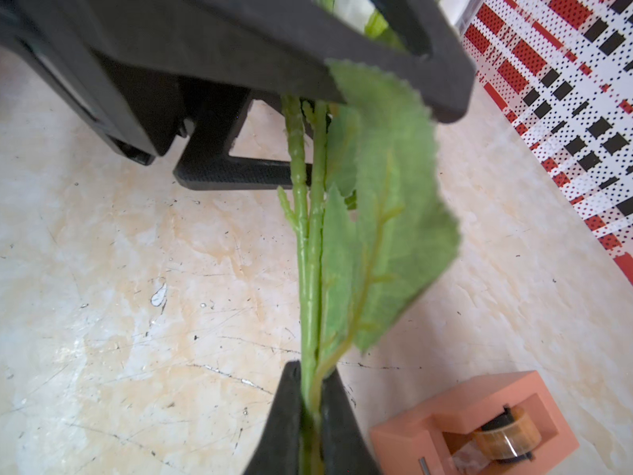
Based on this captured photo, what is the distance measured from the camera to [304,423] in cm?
7.4

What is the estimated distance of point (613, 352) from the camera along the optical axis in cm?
30.4

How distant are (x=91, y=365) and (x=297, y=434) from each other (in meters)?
0.18

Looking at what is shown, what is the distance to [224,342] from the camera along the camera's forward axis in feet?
0.66

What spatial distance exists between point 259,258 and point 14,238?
7.20 inches

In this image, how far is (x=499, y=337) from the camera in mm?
272

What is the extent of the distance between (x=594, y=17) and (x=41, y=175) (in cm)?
71.0

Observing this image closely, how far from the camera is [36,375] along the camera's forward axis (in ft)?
0.53

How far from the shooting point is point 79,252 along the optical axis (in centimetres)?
19.9

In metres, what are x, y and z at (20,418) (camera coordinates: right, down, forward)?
(-0.175, 0.099, 0.152)

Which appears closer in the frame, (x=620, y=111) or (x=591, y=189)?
(x=620, y=111)

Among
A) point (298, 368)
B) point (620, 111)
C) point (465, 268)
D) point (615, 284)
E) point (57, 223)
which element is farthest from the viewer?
point (620, 111)

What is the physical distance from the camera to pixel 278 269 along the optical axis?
0.24 metres

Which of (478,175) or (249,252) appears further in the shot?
(478,175)

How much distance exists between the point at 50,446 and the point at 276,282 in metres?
0.16

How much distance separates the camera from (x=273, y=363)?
7.99 inches

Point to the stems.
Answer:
(311, 262)

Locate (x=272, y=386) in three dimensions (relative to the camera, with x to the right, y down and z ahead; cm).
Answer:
(-3.3, 10.2, 19.6)
